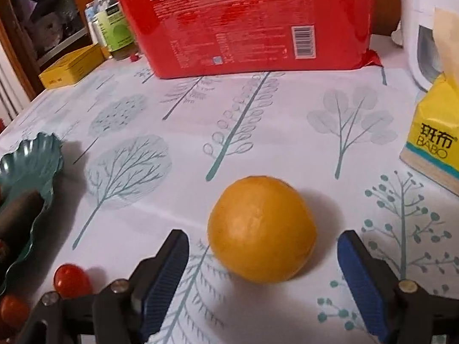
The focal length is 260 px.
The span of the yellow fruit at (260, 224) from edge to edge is 5.0 centimeters.
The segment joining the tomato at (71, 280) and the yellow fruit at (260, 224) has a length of 12.8 centimeters.
